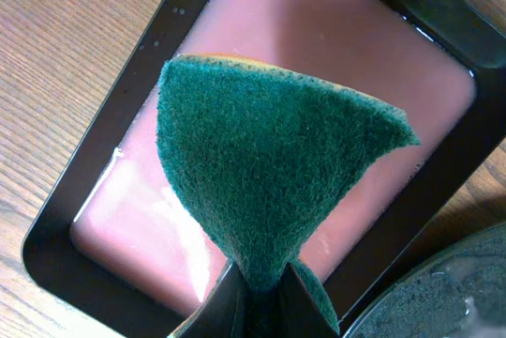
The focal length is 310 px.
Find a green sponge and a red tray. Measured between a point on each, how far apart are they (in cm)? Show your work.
Green sponge: at (268, 161), depth ≈ 7.7 cm
Red tray: at (334, 56), depth ≈ 19.2 cm
Offset across the image ≈ 8.2 cm
Depth offset = 19.2 - 7.7 = 11.5 cm
Distance = √(offset across the image² + depth offset²) = √(8.2² + 11.5²) = 14.1 cm
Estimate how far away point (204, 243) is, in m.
0.221
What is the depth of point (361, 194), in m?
0.210
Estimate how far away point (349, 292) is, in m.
0.196
